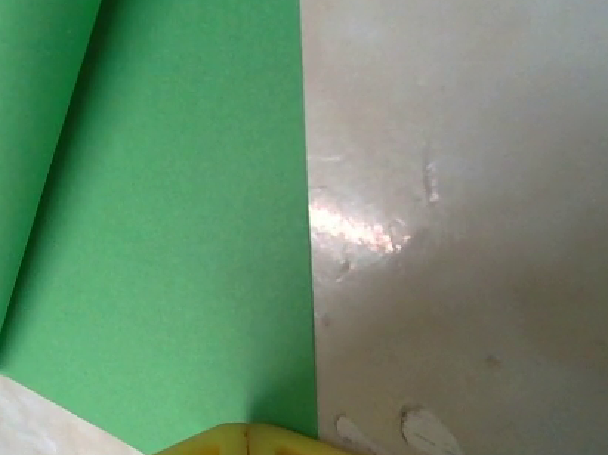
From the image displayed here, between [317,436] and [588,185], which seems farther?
[317,436]

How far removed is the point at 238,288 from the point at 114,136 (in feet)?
0.098

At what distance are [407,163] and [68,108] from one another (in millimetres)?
56

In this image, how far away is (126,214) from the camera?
0.091 m

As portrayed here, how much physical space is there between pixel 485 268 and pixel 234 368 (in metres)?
0.043

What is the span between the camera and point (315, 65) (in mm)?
66

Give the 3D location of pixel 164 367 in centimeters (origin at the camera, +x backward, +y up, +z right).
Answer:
(-9.8, -2.4, -2.4)

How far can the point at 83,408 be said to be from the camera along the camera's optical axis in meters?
0.120

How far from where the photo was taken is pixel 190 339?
0.301 ft

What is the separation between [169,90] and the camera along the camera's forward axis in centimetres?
7.7

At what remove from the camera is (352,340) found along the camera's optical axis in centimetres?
7.5

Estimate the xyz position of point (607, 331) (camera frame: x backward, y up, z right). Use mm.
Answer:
(-58, -10, 29)

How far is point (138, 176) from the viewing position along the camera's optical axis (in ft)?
0.282

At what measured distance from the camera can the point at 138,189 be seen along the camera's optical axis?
0.285ft

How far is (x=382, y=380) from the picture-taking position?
0.245 feet

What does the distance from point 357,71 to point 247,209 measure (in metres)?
0.024

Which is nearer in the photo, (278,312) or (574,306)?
(574,306)

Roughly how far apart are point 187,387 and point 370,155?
2.13 inches

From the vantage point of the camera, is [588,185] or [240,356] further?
[240,356]

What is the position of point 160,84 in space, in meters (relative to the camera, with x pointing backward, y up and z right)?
(-0.078, 0.019, -0.020)

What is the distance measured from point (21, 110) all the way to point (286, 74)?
0.038 meters
